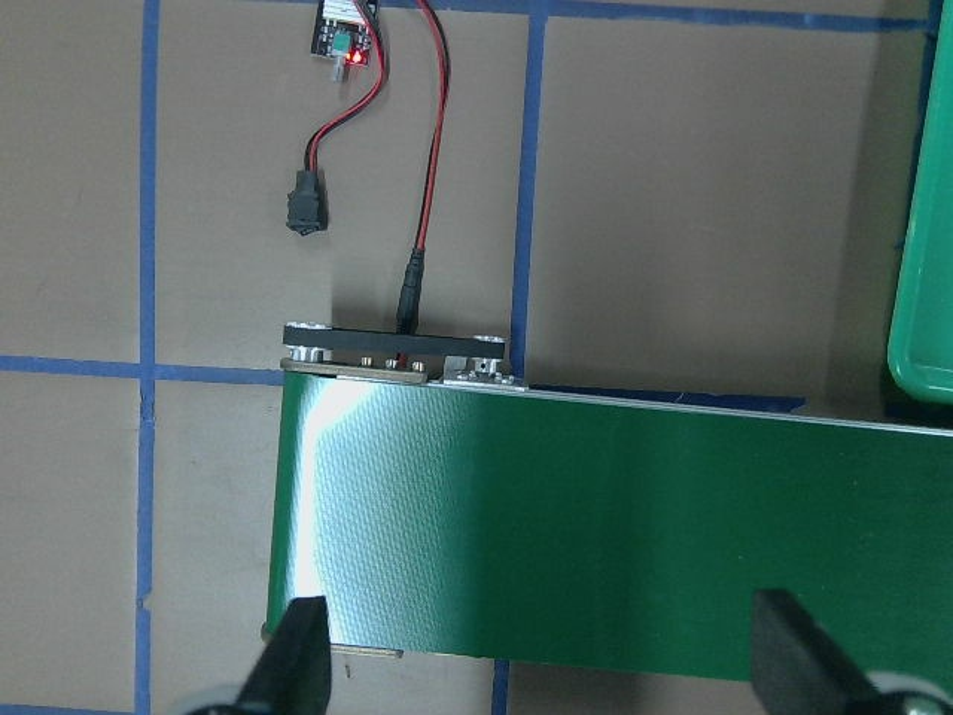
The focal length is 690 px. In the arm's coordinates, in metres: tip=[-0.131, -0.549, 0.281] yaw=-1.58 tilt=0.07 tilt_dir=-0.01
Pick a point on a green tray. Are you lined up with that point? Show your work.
Green tray: at (920, 331)
Going straight down, the gripper lands at: (507, 451)
Error right in the image ≈ 0.262 m
Error up in the image ≈ 0.060 m
Image right, in the arm's axes = (cos(yaw), sin(yaw)) = (cos(-1.58), sin(-1.58)) = (-0.009, -1.000)
Image up, in the arm's axes = (-sin(yaw), cos(yaw)) = (1.000, -0.009)
Move = error right * image right + error up * image up = 0.262 * (-0.009, -1.000) + 0.060 * (1.000, -0.009) = (0.058, -0.263) m
Target = tip + move = (-0.131, -0.549) + (0.058, -0.263) = (-0.073, -0.812) m
Distance to move = sqrt(0.058^2 + (-0.263)^2) = 0.269 m
Lined up (within 0.02 m)? 0.269 >= 0.02, so no
